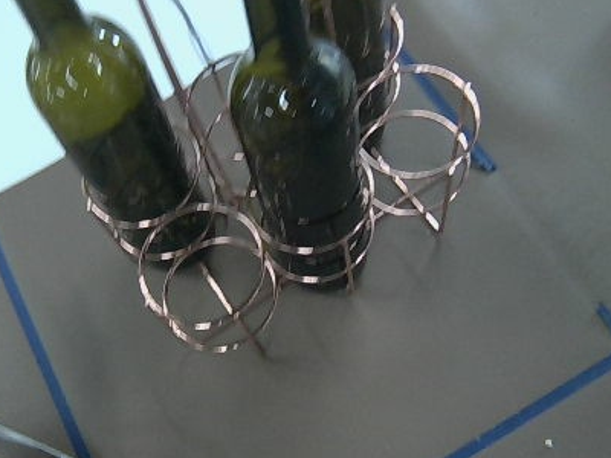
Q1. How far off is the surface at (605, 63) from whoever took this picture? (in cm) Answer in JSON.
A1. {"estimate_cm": 63.8}

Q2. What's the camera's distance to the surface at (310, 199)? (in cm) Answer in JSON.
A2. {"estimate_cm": 44.7}

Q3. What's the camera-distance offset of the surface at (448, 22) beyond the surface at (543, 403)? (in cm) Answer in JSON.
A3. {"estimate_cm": 14.3}

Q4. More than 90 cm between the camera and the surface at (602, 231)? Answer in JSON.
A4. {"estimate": false}

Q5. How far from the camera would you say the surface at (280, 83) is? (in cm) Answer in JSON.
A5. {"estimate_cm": 36.7}

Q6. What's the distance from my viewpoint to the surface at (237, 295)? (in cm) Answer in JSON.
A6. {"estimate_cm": 57.9}

